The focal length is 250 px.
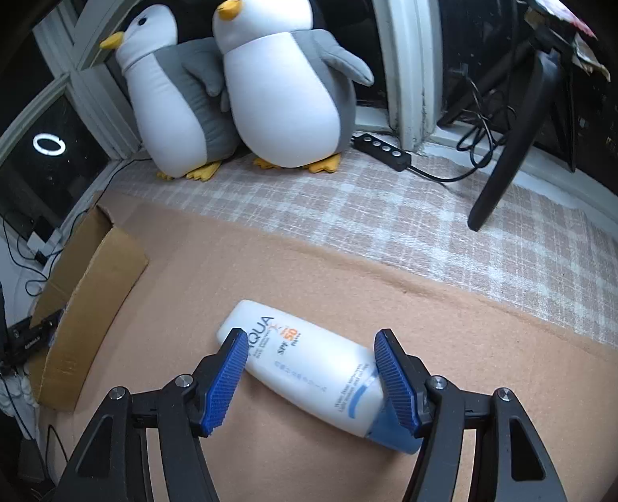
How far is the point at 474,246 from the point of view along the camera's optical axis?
0.527 ft

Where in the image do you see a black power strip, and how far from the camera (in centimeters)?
(383, 150), 23.1 centimeters

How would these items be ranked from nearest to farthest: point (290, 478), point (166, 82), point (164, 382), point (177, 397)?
point (177, 397)
point (290, 478)
point (164, 382)
point (166, 82)

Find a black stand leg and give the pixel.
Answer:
(508,152)

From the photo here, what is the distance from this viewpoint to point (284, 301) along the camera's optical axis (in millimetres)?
174

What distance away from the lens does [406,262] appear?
168 millimetres

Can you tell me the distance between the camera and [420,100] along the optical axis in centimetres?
19.2

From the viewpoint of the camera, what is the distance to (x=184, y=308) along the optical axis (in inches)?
7.59

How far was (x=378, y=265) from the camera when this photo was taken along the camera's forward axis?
0.564 feet

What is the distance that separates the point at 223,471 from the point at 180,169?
0.352 m

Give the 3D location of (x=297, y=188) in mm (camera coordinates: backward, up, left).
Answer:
(-242, 63, 12)

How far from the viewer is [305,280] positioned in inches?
7.08

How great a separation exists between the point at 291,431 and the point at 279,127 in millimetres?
239

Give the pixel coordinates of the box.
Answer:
(90, 279)

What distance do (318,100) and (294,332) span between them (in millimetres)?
184

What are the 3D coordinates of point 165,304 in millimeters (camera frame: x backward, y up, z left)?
(-200, -49, 136)

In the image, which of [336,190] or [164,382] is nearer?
[164,382]

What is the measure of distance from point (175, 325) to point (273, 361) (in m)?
0.114

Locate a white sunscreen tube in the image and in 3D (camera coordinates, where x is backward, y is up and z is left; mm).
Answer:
[305,363], at (-120, -59, 2)

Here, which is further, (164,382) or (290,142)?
(290,142)

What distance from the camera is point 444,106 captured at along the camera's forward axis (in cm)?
20.6
